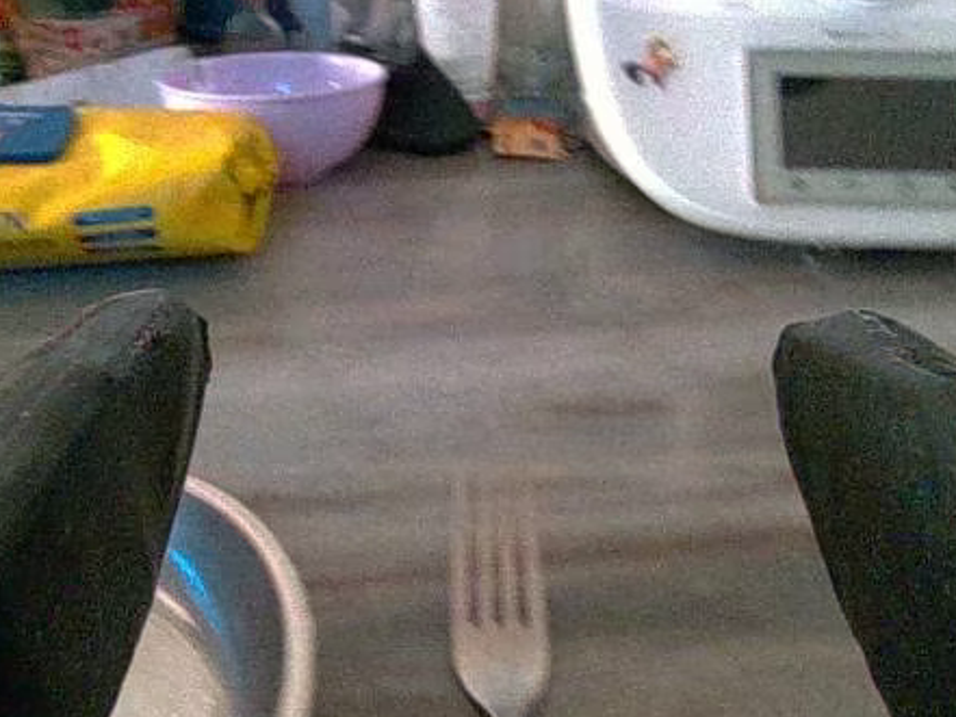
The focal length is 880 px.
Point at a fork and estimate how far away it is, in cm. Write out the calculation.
Location: (501, 644)
Edge pixels: (449, 654), (551, 654)
Span in the image = 551 - 449 = 102 px
Physical span ≈ 2.4 cm
Distance from the camera = focal length * physical span / span in the image = 880 * 2.4 / 102 = 20.7 cm
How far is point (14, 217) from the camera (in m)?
0.357
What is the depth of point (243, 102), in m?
0.465
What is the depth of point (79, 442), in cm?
6.8
